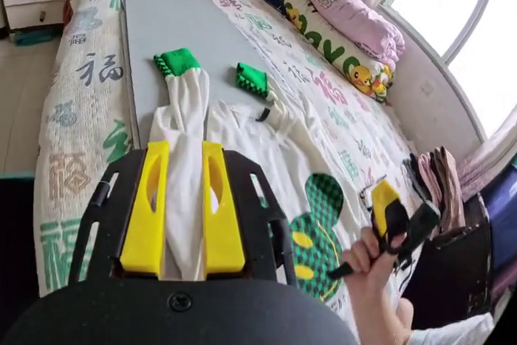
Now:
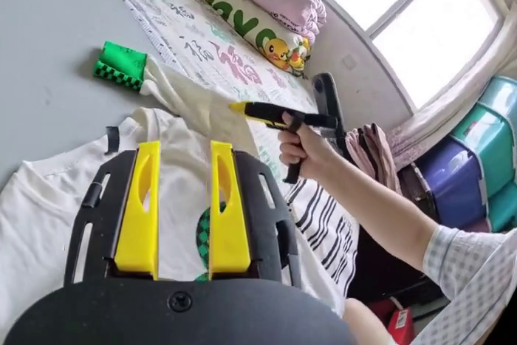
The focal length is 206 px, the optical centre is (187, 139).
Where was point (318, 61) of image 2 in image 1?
[400, 88]
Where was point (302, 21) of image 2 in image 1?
[382, 50]
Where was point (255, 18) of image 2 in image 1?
[341, 46]
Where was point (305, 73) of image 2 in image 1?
[388, 100]
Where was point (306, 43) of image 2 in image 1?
[387, 70]
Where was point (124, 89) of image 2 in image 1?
[256, 95]
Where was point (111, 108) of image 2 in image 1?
[250, 106]
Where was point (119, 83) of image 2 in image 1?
[253, 91]
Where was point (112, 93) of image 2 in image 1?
[249, 97]
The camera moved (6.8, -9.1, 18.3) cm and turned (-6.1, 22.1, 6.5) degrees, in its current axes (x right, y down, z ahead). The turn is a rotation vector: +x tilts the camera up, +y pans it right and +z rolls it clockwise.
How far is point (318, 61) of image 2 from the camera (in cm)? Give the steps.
Same point in image 1: (400, 88)
Lens distortion: too large to triangulate
Depth: about 133.4 cm
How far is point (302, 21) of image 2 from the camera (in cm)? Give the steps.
Same point in image 1: (382, 50)
Lens distortion: too large to triangulate
Depth: about 85.6 cm
